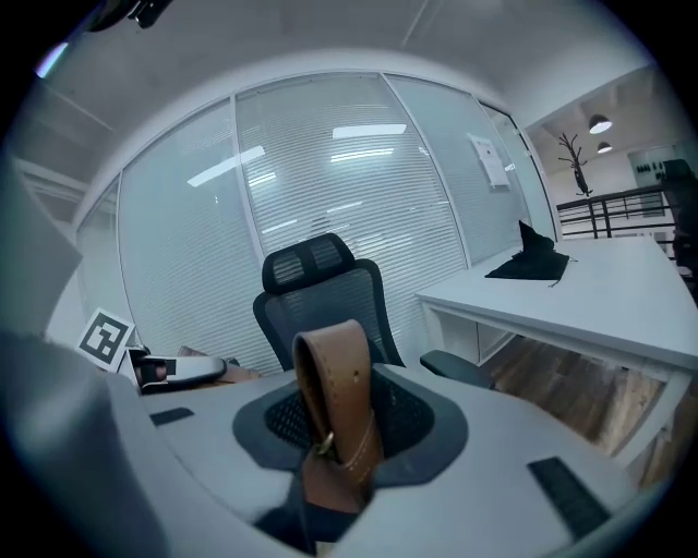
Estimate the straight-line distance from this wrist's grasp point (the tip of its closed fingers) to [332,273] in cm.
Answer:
56.6

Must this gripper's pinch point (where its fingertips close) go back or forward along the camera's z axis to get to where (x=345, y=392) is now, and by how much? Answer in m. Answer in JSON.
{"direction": "back", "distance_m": 0.027}

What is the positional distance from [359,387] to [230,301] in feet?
2.826

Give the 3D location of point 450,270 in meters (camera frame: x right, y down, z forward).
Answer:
(0.602, -0.066, 0.897)

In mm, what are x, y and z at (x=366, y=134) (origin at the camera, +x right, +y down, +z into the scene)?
(98, -866, 776)

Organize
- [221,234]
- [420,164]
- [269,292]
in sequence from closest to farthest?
[269,292] < [221,234] < [420,164]

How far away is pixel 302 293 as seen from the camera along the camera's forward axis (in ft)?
2.138

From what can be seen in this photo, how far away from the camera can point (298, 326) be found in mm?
629

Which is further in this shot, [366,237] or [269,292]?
[366,237]

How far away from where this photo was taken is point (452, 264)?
0.897 m

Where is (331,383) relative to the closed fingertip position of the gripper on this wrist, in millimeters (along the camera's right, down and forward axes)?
(-3, -1, -30)

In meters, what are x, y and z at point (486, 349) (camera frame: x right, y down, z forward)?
(1.076, 0.533, 1.027)

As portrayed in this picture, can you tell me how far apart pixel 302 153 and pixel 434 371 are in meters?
1.116

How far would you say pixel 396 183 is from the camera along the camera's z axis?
818mm

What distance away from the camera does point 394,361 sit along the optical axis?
61.2cm

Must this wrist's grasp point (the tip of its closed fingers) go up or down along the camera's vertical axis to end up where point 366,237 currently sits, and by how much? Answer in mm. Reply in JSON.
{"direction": "up", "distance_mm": 277}

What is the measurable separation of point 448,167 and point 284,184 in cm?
103.8

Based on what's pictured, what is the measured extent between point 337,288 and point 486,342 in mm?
1248

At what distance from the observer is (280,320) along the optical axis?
2.056ft

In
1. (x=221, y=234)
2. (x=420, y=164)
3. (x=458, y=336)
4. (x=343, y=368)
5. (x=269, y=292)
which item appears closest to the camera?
(x=343, y=368)

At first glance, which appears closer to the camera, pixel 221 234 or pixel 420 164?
pixel 221 234

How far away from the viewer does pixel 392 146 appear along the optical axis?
2.637 feet

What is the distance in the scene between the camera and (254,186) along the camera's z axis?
2.288 ft

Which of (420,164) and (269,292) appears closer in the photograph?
(269,292)

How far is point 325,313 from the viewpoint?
0.646 meters

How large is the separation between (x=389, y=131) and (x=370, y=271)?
3.004 feet

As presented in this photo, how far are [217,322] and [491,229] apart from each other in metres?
1.820
